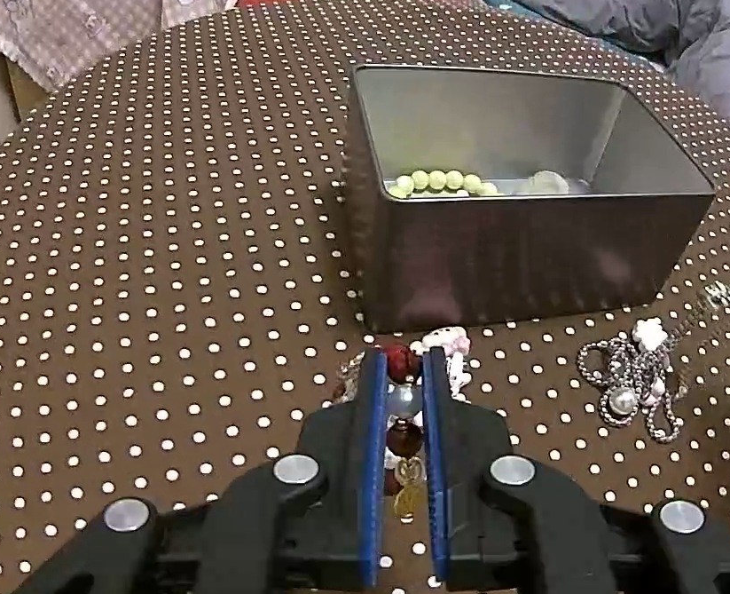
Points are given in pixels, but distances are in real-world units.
The distance of point <700, 450> from point <433, 325> is about 0.123 m.
Relative to the camera, point <184, 457> sits at a depth of 0.174 m.
The distance from point <209, 175> to point <693, 439> is 0.256 m.
